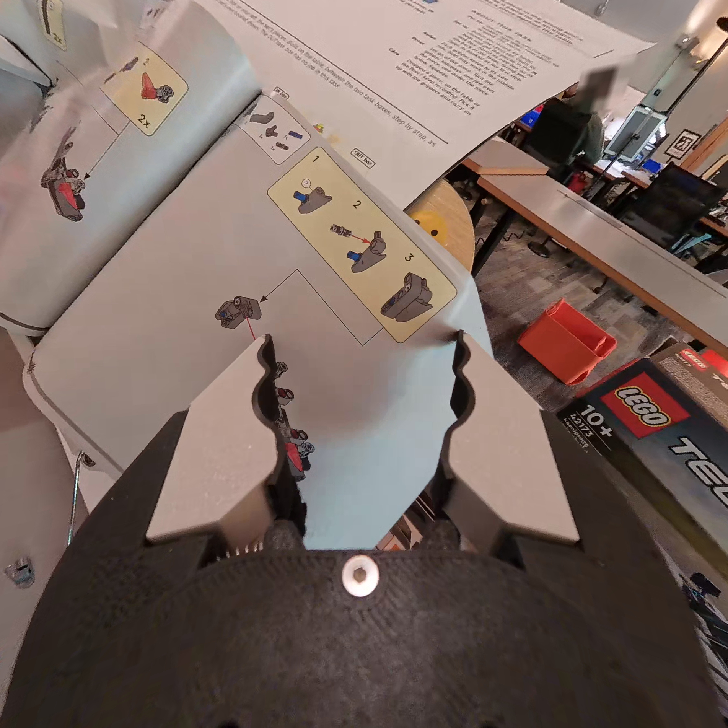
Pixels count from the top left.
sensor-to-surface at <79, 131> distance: 15.8 cm
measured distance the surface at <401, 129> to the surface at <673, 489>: 31.2 cm
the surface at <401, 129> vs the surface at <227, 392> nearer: the surface at <227, 392>
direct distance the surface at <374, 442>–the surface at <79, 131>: 21.8 cm
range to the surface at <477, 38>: 18.4 cm
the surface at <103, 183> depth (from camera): 15.4 cm
